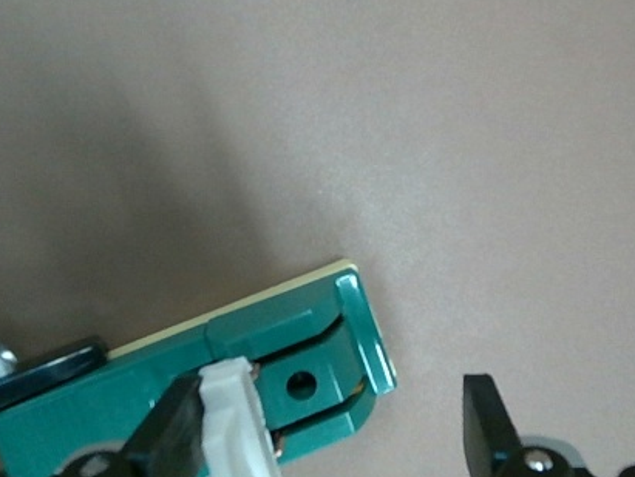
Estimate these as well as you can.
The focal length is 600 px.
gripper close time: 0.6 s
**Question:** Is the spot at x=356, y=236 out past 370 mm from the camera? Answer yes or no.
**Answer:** No

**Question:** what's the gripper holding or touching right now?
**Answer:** It isn't clearly gripping anything; the left black finger is right by the white piece on the green part, but contact is hard to confirm.

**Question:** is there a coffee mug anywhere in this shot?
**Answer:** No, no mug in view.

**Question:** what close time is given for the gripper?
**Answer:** 0.6 s

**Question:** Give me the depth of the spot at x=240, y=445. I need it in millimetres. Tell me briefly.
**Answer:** Roughly 150 mm.

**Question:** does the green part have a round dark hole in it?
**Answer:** Yes, it does.

